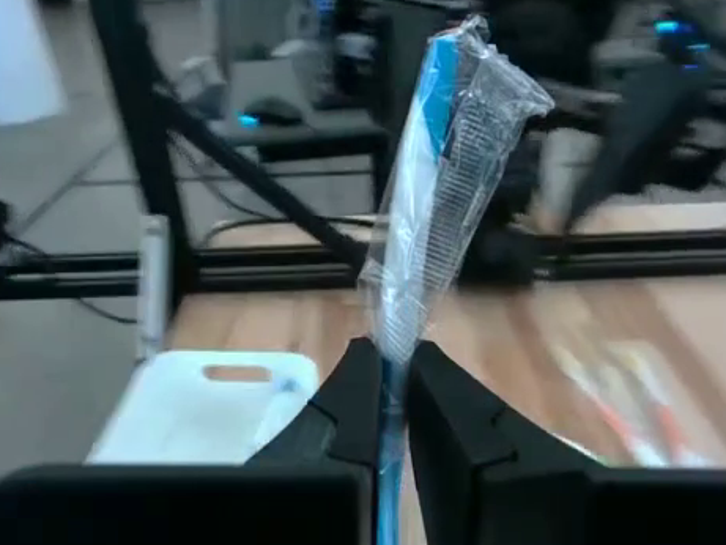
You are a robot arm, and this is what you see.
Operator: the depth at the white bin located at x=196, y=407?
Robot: The white bin located at x=196, y=407 sits about 42.1 cm away.
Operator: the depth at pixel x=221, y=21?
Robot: Pixel x=221, y=21 sits about 301.5 cm away.
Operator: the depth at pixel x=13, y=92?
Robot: Pixel x=13, y=92 sits about 354.4 cm away.
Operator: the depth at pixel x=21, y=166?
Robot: Pixel x=21, y=166 sits about 314.7 cm away.
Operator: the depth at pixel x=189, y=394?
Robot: Pixel x=189, y=394 sits about 41.3 cm away.
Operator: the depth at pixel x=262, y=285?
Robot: Pixel x=262, y=285 sits about 60.6 cm away.
